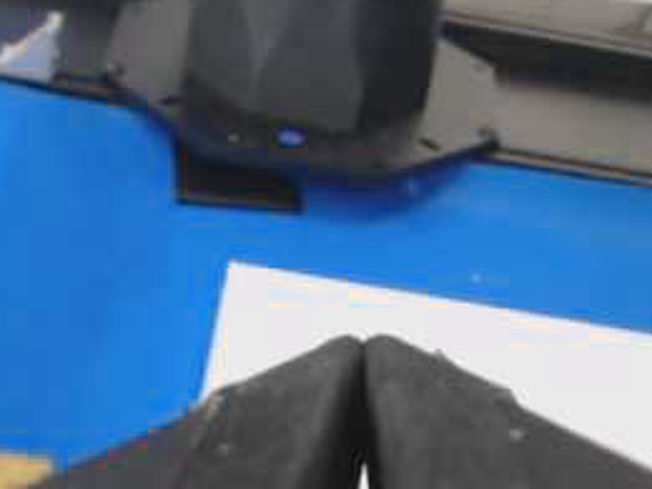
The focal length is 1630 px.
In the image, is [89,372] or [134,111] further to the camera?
[134,111]

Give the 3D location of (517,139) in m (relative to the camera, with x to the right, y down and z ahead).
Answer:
(0.101, -0.055, 0.854)

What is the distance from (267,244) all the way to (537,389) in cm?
14.5

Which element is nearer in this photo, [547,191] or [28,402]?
[28,402]

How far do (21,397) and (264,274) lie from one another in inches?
5.64

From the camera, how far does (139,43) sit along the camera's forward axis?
842 mm

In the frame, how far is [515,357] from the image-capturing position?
2.253 ft

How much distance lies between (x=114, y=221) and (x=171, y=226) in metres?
0.026

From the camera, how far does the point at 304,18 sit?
0.746 m

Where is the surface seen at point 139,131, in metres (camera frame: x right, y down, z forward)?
(-0.092, -0.055, 0.808)

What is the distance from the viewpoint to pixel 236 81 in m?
0.777

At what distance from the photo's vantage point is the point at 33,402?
0.603 meters

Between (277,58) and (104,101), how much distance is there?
11.1 centimetres

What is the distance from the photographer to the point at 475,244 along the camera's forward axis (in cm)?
76.5

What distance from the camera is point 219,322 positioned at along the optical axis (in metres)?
0.671

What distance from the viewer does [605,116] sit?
0.894 meters

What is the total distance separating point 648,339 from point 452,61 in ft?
0.733

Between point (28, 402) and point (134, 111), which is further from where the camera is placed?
point (134, 111)

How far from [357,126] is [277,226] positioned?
0.069 meters

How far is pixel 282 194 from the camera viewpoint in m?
0.770

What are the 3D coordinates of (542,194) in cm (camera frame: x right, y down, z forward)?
(10.9, -2.5, 82.0)
